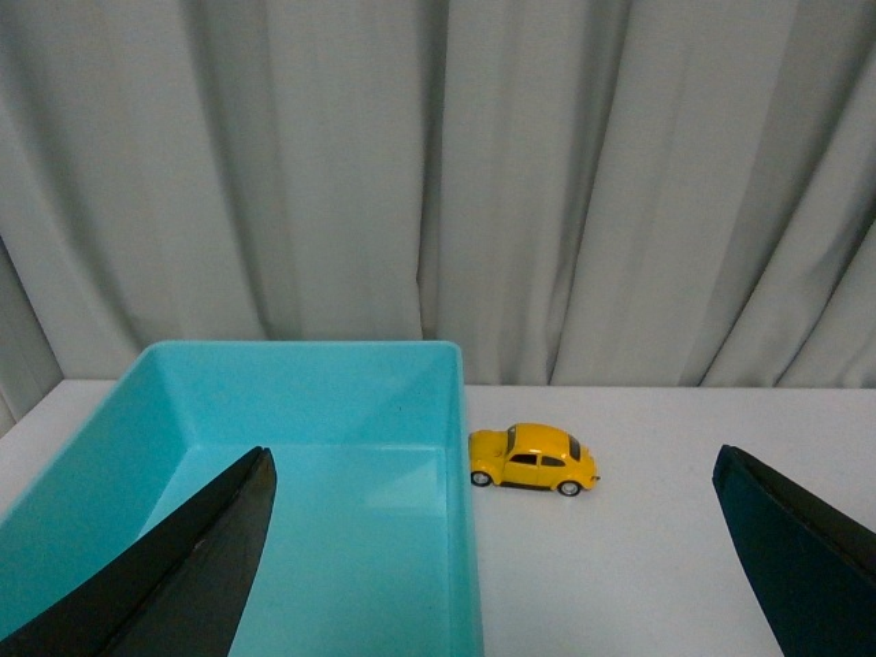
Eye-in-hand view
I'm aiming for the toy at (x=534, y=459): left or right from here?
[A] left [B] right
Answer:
B
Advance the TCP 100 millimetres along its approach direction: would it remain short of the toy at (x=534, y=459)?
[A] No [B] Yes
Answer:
B
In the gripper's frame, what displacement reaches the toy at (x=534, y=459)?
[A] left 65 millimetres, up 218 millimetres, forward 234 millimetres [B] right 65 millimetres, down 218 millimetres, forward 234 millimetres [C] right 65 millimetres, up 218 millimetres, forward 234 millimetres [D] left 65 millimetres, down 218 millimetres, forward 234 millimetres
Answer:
B
